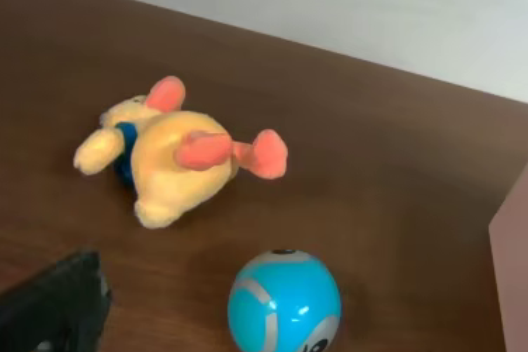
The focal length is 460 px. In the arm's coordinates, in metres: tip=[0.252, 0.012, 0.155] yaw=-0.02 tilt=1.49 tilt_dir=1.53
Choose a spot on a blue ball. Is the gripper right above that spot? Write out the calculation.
Blue ball: pixel (284, 296)
Going straight down, the gripper lands: below the image
Error right in the image ≈ 0.008 m
Error up in the image ≈ 0.076 m
Image right, in the arm's axes = (cos(yaw), sin(yaw)) = (cos(-0.02), sin(-0.02)) = (1.000, -0.020)
Image up, in the arm's axes = (-sin(yaw), cos(yaw)) = (0.020, 1.000)
Move = error right * image right + error up * image up = 0.008 * (1.000, -0.020) + 0.076 * (0.020, 1.000) = (0.010, 0.076) m
Target = tip + move = (0.252, 0.012) + (0.010, 0.076) = (0.262, 0.088) m
Length of the move = sqrt(0.010^2 + 0.076^2) = 0.077 m
Lined up (within 0.02 m)? 0.077 >= 0.02, so no
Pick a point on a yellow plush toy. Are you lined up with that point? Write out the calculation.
Yellow plush toy: pixel (172, 150)
Going straight down, the gripper lands: below the image
Error right in the image ≈ -0.070 m
Error up in the image ≈ 0.161 m
Image right, in the arm's axes = (cos(yaw), sin(yaw)) = (cos(-0.02), sin(-0.02)) = (1.000, -0.020)
Image up, in the arm's axes = (-sin(yaw), cos(yaw)) = (0.020, 1.000)
Move = error right * image right + error up * image up = -0.070 * (1.000, -0.020) + 0.161 * (0.020, 1.000) = (-0.067, 0.162) m
Target = tip + move = (0.252, 0.012) + (-0.067, 0.162) = (0.185, 0.174) m
Length of the move = sqrt((-0.067)^2 + 0.162^2) = 0.175 m
Lined up (within 0.02 m)? 0.175 >= 0.02, so no
